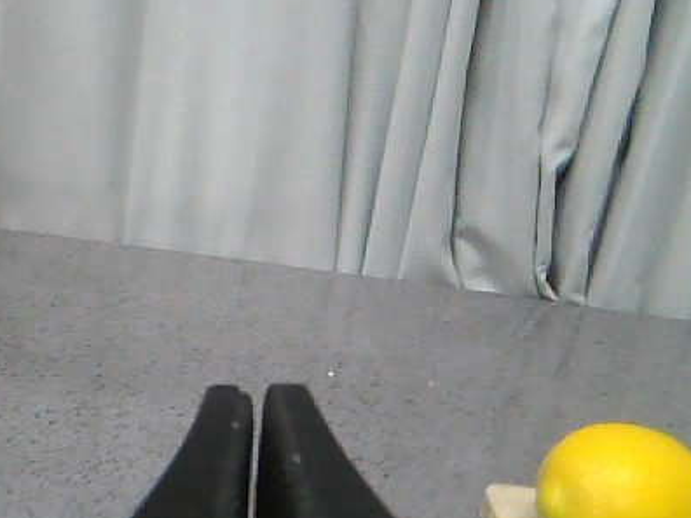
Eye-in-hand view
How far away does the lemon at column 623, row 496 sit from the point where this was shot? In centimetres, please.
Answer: 37.9 centimetres, roughly.
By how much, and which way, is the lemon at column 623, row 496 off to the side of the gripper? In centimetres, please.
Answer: About 16.3 centimetres right.
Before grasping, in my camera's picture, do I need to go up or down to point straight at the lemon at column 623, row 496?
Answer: Down, in the camera frame.
